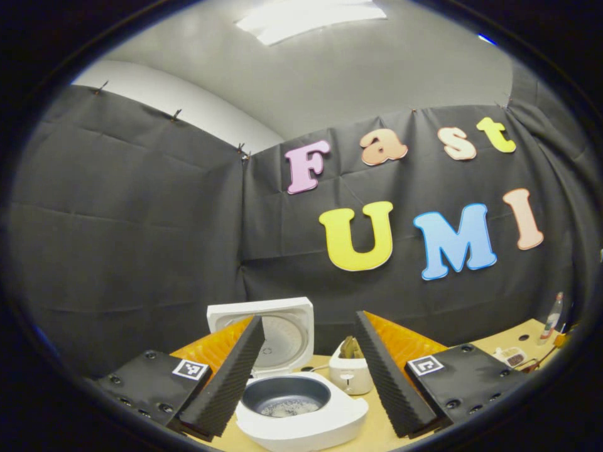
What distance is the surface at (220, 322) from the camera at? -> The surface at (220, 322) sits about 36 centimeters away.
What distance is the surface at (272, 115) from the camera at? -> The surface at (272, 115) sits about 242 centimeters away.
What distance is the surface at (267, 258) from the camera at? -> The surface at (267, 258) sits about 103 centimeters away.
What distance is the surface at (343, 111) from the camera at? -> The surface at (343, 111) sits about 225 centimeters away.
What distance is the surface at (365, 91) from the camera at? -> The surface at (365, 91) sits about 183 centimeters away.
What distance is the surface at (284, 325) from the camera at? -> The surface at (284, 325) sits about 41 centimeters away.
